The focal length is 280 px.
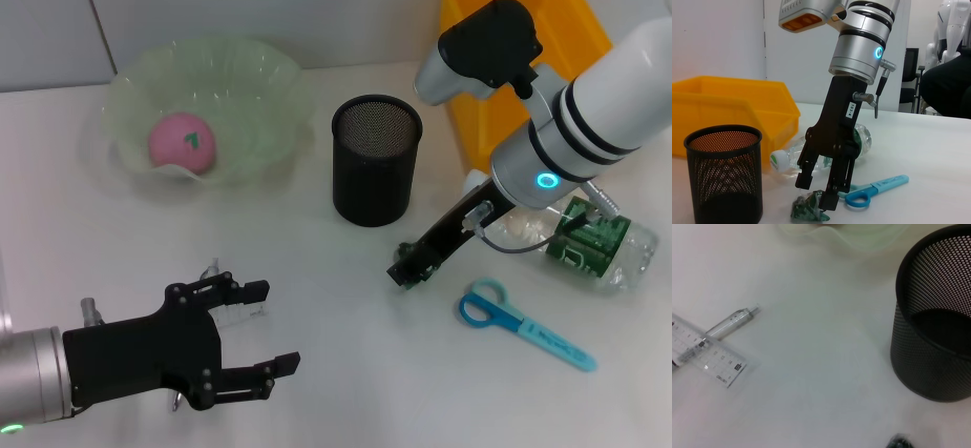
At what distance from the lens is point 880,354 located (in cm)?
24.5

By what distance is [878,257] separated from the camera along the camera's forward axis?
0.286m

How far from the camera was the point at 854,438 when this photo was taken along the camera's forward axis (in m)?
0.221

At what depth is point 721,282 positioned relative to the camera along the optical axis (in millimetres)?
307

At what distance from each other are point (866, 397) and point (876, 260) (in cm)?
13.8

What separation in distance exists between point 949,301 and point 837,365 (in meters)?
0.106

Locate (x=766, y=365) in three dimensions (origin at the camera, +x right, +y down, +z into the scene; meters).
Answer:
(-0.053, 0.026, 0.259)

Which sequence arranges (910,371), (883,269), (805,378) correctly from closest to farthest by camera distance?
(910,371) → (805,378) → (883,269)

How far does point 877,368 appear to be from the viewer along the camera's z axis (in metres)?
0.240

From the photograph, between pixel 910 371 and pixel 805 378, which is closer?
pixel 910 371

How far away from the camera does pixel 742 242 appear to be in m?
0.326

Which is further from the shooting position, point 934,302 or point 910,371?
point 934,302

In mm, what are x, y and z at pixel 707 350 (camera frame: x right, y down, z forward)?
(-110, 13, 268)

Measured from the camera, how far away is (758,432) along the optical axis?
235 mm

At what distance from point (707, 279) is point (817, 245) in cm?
12.6

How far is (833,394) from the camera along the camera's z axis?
237 mm

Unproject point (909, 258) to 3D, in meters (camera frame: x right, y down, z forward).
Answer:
(0.047, -0.044, 0.159)

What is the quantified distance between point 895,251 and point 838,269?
6.0cm

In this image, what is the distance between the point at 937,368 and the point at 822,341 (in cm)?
11.9

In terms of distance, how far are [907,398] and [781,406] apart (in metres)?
0.104

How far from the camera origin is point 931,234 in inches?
6.33

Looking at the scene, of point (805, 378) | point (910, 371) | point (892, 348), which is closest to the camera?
point (910, 371)
